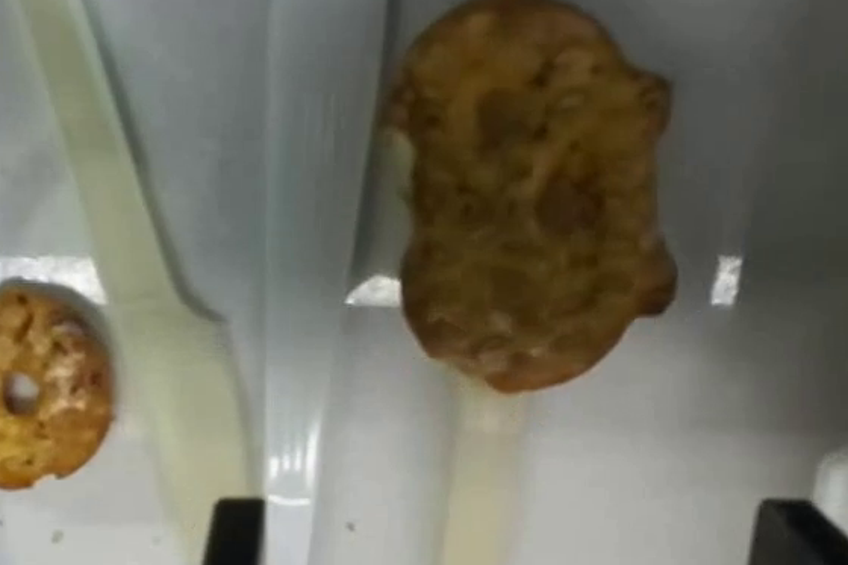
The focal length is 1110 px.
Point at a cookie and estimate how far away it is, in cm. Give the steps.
Pixel: (523, 108)
Edge pixels: (407, 196), (654, 188)
Size in the image = √((654 - 407)² + (196 - 188)²) = 247 px
True size ≈ 3.6 cm
Distance from the camera = focal length · true size / size in the image = 1110 · 3.6 / 247 = 16.2 cm
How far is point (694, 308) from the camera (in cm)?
18.7
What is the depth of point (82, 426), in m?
0.20
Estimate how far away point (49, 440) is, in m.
0.20
